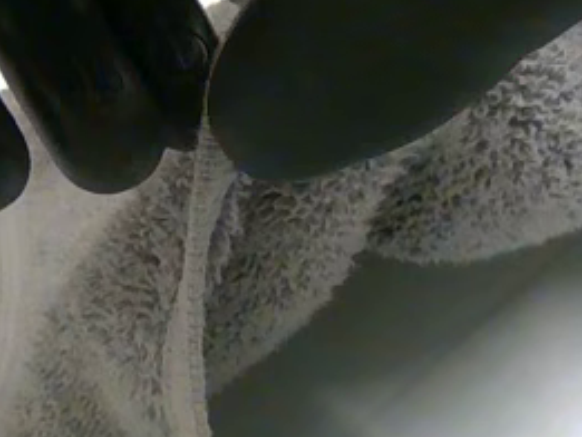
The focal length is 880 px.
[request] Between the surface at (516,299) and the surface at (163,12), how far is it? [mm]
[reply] Straight line: 133 mm.
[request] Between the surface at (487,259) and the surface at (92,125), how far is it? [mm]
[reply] Straight line: 145 mm.
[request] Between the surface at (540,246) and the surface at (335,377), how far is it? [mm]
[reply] Straight line: 65 mm.
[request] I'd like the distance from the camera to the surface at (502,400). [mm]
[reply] Depth: 211 mm.
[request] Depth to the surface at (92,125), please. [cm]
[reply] I'd say 12.5 cm.
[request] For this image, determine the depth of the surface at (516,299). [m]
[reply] Maybe 0.231 m.
